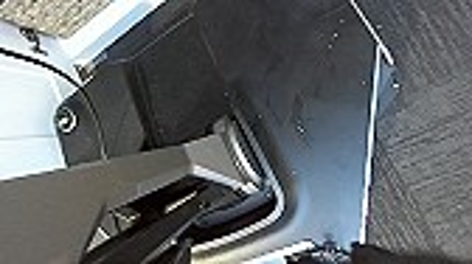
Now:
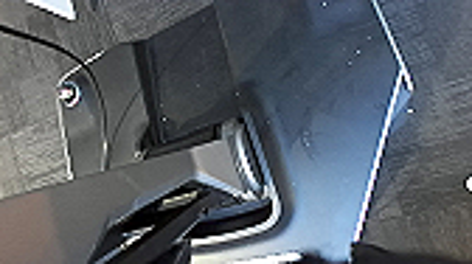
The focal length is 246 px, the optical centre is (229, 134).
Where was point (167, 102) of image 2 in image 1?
[160, 113]
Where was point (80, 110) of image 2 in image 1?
[77, 133]
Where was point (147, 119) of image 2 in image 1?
[142, 131]
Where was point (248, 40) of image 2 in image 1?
[230, 42]
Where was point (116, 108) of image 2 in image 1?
[112, 124]
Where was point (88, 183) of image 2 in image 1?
[82, 173]
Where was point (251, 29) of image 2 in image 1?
[231, 31]
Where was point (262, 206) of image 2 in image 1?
[267, 200]
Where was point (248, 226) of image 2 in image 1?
[255, 220]
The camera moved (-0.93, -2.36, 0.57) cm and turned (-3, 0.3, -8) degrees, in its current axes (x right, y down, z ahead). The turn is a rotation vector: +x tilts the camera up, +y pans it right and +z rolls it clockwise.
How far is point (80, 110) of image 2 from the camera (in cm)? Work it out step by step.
Match in image 1: (77, 133)
Lens distortion: small
Corrected for the turn = (77, 133) rotated by (3, -0.3, 8) degrees = (77, 99)
Disparity in y = 99 - 110 = -11 px
Pixels from centre = 99 - 134 = -35 px
Depth = (focal length * move down - pixels from centre * move ahead) / disparity = (246 * (-2.36) - (-35) * 0.57) / (-11) = (-580.56 - (-19.95)) / (-11) = -560.61 / (-11) = 51.0 cm
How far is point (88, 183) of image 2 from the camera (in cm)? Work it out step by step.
Match in image 1: (82, 173)
Lens distortion: small
Corrected for the turn = (82, 173) rotated by (3, -0.3, 8) degrees = (78, 139)
Disparity in y = 139 - 183 = -44 px
Pixels from centre = 139 - 134 = 5 px
Depth = (focal length * move down - pixels from centre * move ahead) / disparity = (246 * (-2.36) - 5 * 0.57) / (-44) = (-580.56 - 2.85) / (-44) = -583.41 / (-44) = 13.3 cm
